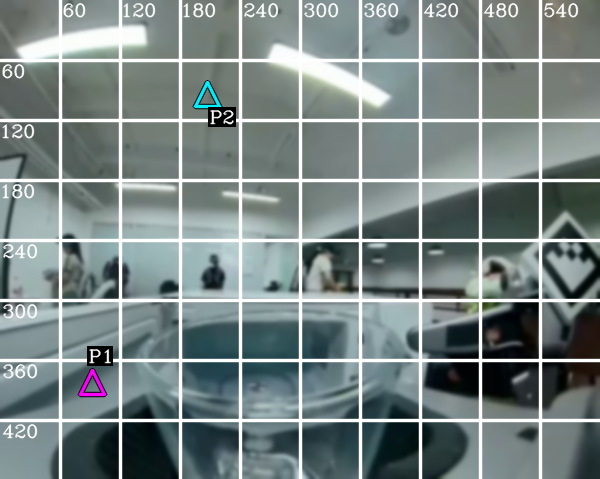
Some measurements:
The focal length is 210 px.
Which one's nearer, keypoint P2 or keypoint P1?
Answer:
Keypoint P1, I think.
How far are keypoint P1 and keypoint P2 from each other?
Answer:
Around 3.90 m.
